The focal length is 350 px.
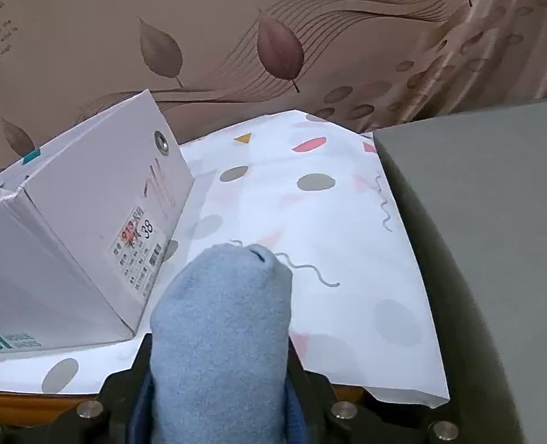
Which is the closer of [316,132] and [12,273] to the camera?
[12,273]

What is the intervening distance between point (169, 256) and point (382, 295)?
160 millimetres

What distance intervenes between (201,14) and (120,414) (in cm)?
43.8

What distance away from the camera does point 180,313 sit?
9.7 cm

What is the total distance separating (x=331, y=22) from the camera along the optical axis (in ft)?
1.251

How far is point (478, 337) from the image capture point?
0.165m

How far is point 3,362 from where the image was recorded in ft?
0.657

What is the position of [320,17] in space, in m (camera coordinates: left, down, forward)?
(-0.067, -0.253, 0.377)

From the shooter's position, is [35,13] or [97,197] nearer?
[97,197]

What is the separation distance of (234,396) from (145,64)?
45.4 centimetres

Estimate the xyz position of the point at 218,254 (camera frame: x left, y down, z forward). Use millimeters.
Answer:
(18, 11, 112)

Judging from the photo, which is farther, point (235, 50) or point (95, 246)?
point (235, 50)

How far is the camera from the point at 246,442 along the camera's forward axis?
0.252ft

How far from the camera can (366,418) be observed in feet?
0.237

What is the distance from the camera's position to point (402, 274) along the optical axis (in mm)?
205

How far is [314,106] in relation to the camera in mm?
472

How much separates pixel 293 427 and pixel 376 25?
1.462 feet
